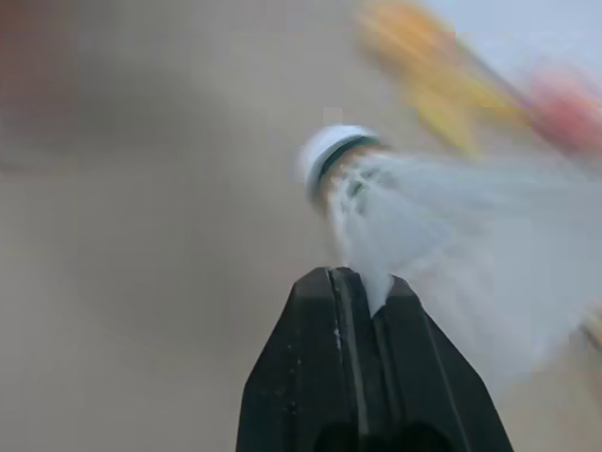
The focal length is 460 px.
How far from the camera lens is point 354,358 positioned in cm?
6.4

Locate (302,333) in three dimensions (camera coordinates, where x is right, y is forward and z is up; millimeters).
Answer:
(0, 68, -16)

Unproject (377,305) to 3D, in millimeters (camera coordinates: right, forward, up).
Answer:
(12, 73, -12)

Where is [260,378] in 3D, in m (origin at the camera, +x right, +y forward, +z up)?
(-0.006, 0.063, -0.021)

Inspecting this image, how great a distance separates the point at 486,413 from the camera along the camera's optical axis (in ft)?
0.195

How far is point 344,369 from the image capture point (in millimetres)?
63

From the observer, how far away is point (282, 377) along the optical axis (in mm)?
63

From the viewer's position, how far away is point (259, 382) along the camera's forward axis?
0.206 ft

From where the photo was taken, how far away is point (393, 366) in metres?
0.063

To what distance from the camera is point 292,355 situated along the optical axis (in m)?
0.065

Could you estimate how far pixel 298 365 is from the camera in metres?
0.063

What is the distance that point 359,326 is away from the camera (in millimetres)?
69
